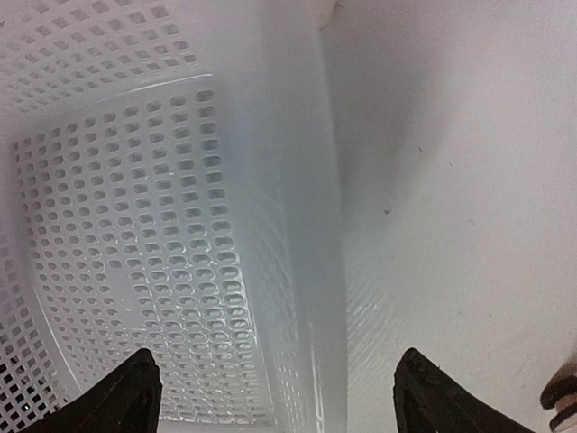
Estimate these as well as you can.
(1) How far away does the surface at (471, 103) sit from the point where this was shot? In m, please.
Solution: Approximately 0.167 meters.
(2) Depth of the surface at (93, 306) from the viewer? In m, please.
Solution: Approximately 0.202 meters.
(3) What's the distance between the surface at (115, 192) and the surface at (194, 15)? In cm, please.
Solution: Approximately 12.4 centimeters.
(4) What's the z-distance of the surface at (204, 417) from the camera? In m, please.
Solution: Approximately 0.225 meters.
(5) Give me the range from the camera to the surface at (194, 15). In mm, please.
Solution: Approximately 158 millimeters.
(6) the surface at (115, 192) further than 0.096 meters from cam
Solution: Yes.
